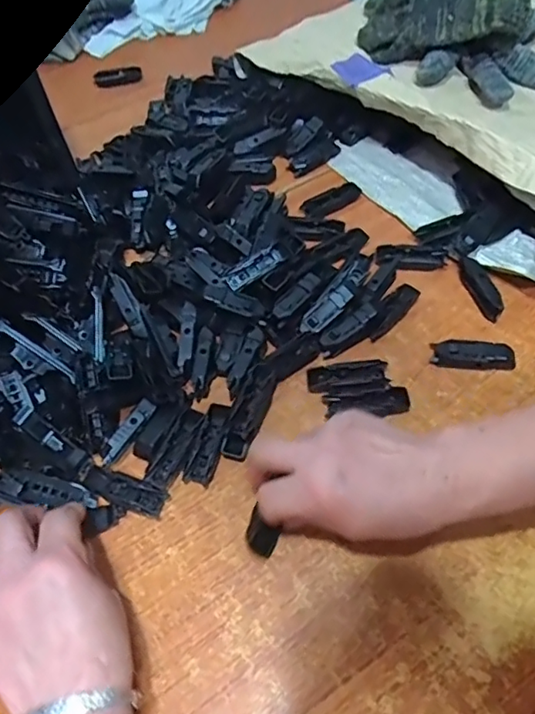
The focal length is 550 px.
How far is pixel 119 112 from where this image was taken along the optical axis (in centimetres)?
71.5

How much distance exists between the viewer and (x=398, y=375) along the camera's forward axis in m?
0.461

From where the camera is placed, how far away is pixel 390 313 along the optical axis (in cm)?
48.2

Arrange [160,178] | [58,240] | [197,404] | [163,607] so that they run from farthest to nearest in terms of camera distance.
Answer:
1. [160,178]
2. [58,240]
3. [197,404]
4. [163,607]

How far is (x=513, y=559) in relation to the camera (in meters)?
0.373

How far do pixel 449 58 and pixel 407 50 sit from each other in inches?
1.84

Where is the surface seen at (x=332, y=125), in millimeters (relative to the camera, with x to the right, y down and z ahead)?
(78, -277, 653)

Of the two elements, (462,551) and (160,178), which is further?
(160,178)

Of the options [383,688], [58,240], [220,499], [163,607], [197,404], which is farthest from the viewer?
[58,240]

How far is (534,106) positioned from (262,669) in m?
0.607

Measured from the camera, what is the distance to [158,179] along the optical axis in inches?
23.05

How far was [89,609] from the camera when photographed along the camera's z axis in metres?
0.305

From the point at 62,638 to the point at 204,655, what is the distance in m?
0.104

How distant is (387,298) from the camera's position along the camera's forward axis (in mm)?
499

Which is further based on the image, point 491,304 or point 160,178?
point 160,178

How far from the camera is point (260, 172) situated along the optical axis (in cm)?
60.1

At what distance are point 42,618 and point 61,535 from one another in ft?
0.155

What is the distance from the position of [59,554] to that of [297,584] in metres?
0.159

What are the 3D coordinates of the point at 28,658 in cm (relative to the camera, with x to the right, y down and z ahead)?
(-12.7, 16.0, 29.1)

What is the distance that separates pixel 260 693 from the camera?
341 mm

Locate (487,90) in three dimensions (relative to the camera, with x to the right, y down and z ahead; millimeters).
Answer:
(237, -287, 590)

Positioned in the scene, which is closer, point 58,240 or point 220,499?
point 220,499

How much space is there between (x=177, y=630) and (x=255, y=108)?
1.838ft
